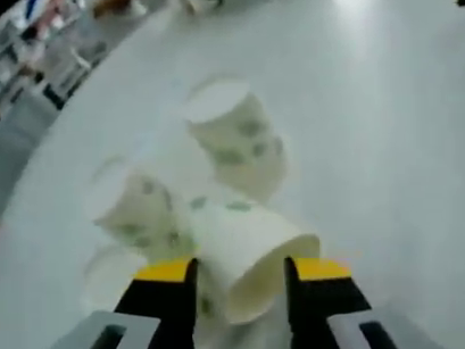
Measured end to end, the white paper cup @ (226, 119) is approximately 10.2 cm.
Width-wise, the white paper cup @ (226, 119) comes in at 4.8 cm.
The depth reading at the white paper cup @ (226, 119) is 14.6 cm.
